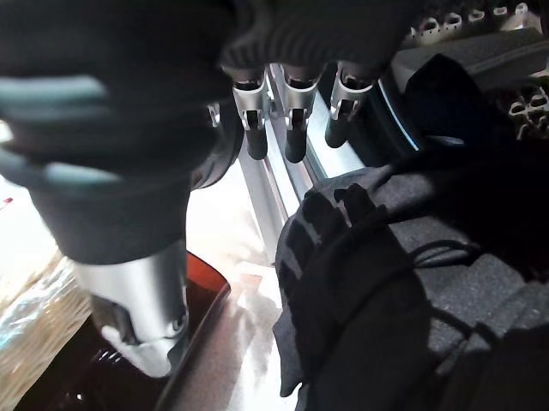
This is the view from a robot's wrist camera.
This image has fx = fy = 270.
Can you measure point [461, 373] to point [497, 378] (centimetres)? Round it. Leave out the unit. 1
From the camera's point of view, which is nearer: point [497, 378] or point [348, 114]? point [497, 378]
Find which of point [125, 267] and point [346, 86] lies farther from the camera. point [346, 86]
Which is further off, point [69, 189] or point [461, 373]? point [461, 373]
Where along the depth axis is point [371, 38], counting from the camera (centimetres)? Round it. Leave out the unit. 7
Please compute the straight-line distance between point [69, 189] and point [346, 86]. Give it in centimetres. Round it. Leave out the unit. 12
